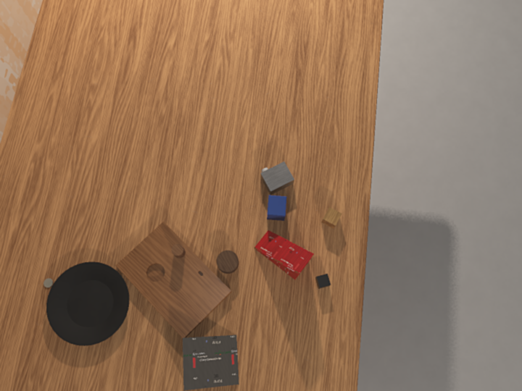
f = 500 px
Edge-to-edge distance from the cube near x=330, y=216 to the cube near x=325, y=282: 107 millimetres
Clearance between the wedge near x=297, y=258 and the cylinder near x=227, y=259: 43 millimetres
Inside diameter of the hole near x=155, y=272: 40 millimetres
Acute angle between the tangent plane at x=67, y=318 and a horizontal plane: 22°
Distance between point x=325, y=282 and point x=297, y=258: 94 millimetres
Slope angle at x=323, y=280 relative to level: 0°
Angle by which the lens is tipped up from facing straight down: 16°
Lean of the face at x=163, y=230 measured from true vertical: 90°
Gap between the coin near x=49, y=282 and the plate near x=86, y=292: 19 millimetres
